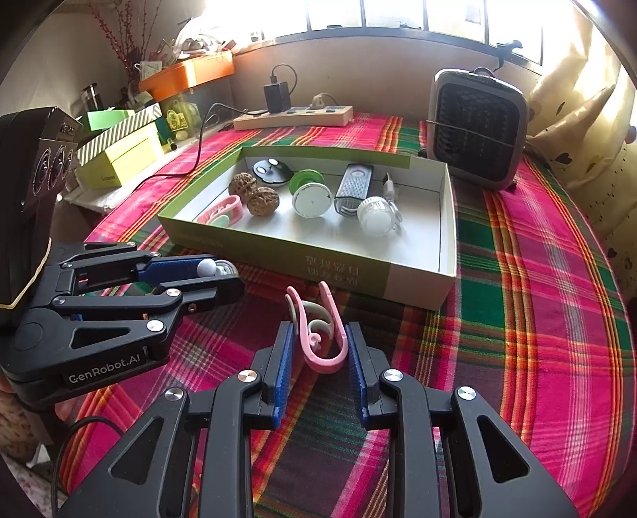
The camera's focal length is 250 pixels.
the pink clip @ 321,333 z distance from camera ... 11.8 centimetres
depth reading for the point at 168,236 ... 22.7 centimetres
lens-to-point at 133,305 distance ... 8.3 centimetres
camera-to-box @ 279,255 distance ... 15.5 centimetres
